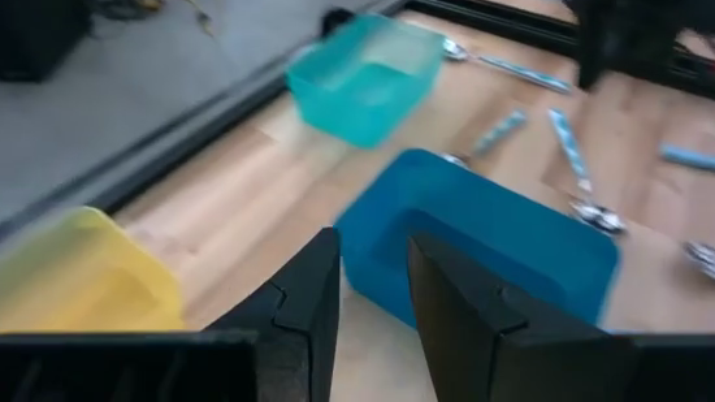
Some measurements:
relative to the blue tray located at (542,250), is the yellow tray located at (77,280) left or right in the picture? left
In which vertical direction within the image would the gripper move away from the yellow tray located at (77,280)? up
